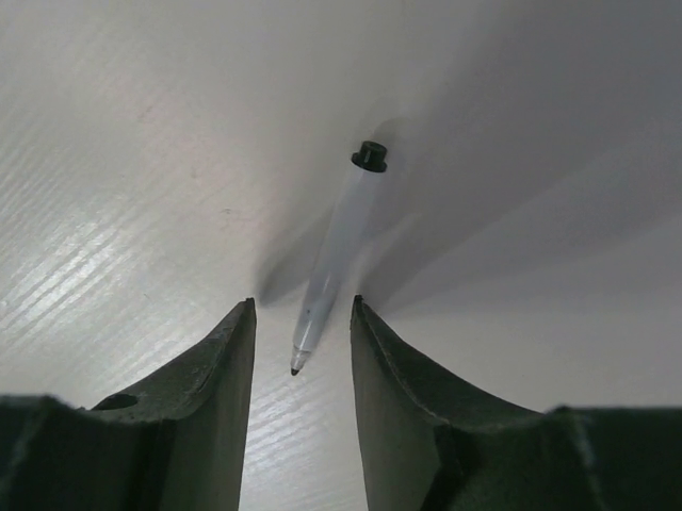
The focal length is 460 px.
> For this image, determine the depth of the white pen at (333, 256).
14.1 centimetres
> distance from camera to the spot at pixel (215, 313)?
16.0 centimetres
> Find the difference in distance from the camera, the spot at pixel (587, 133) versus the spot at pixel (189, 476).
5.6 centimetres
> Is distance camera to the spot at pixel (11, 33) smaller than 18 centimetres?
yep
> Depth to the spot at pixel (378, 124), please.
12.0 centimetres
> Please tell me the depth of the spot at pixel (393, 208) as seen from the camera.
13.2 centimetres
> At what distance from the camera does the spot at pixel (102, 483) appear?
4.0 centimetres
